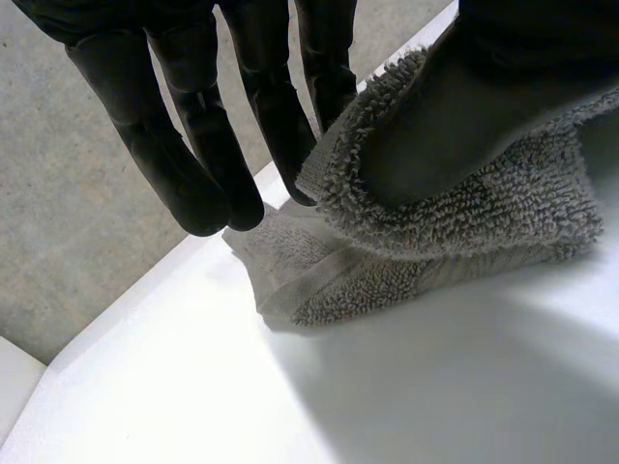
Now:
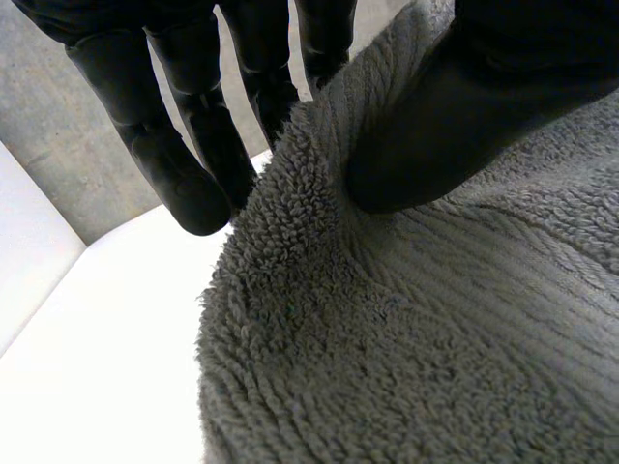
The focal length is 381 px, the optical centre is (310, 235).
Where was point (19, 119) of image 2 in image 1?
out of view
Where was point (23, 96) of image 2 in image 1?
out of view
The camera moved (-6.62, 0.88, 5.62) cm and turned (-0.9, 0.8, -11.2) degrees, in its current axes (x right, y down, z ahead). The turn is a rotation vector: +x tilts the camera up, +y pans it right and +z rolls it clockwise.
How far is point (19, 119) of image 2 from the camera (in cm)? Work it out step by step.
Match in image 1: out of view, so can't triangulate
Estimated depth ~ 50.6 cm
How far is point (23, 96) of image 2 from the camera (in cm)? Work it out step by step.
Match in image 1: out of view, so can't triangulate
Estimated depth ~ 50.1 cm
